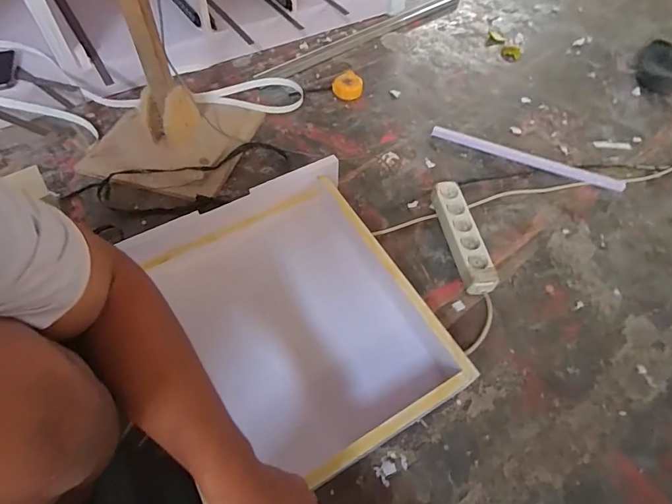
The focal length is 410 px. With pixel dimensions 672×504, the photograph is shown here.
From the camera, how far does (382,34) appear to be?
1.306 metres

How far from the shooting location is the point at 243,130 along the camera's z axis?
3.317 feet

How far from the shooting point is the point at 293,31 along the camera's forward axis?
1.251 meters

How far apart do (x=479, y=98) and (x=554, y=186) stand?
360 millimetres

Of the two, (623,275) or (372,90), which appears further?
(372,90)

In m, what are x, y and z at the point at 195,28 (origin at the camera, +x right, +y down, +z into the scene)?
(-0.381, -0.607, 1.105)

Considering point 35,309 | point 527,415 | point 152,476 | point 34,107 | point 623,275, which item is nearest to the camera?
point 35,309

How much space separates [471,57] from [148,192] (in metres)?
1.034

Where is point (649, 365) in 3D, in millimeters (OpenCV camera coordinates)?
(548, 197, 711)

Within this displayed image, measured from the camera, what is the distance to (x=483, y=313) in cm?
73.8

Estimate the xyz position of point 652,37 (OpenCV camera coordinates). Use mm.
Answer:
(1070, -726, 1377)

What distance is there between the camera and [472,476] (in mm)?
597

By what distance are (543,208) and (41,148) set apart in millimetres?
1165

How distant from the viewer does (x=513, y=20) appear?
1414 mm

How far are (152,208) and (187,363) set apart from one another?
58.0 cm

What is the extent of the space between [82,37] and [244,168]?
569 millimetres

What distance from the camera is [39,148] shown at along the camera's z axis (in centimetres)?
95.7

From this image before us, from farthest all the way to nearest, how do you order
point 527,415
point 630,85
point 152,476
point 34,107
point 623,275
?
point 630,85
point 34,107
point 623,275
point 527,415
point 152,476

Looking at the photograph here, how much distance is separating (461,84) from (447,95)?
88 mm

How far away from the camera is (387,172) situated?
0.954 m

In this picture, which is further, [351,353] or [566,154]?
[566,154]

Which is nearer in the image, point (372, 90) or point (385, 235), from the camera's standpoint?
point (385, 235)

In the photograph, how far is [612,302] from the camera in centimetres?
78.5
